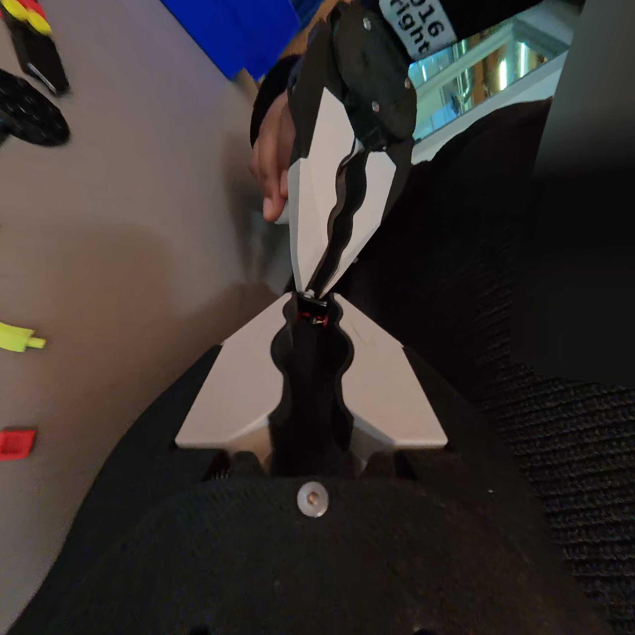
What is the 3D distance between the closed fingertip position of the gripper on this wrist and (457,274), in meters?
0.108

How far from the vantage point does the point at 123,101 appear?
0.562 feet

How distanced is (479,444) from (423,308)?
0.145 m

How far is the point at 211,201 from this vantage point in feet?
0.697

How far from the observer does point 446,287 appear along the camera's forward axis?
0.627 feet

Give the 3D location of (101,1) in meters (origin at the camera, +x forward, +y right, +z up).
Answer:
(0.185, -0.150, 0.220)

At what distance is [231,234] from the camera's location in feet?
0.719

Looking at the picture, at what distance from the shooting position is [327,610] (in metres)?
0.038

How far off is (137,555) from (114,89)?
0.242m

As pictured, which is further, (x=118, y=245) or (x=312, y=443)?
(x=312, y=443)

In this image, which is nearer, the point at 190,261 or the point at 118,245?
the point at 118,245

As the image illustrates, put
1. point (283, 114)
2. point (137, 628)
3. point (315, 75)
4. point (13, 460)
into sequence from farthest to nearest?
point (283, 114) > point (315, 75) > point (13, 460) > point (137, 628)

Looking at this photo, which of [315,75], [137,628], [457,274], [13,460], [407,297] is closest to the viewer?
[137,628]

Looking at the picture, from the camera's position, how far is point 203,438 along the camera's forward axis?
6.4cm

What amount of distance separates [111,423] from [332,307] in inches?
4.02

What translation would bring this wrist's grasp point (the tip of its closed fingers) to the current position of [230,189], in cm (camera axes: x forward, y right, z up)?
(9.1, -7.9, 10.3)

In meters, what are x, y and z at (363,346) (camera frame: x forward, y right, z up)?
(0.094, 0.016, -0.010)

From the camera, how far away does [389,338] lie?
9.8 cm

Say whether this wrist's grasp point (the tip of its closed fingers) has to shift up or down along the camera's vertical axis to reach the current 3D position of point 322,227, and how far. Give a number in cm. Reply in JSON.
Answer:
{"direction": "up", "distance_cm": 3.2}

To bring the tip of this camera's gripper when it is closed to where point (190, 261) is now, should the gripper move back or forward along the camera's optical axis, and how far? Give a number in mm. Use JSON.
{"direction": "forward", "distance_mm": 19}

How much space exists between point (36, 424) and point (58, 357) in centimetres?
2.4

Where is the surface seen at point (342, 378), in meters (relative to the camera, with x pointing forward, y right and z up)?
(0.081, 0.008, -0.019)

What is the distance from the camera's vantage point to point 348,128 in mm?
145

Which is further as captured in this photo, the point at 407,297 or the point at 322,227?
the point at 407,297

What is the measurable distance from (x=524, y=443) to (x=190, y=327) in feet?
0.614

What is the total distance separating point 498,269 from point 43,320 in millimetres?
232

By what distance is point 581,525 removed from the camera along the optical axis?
0.115m
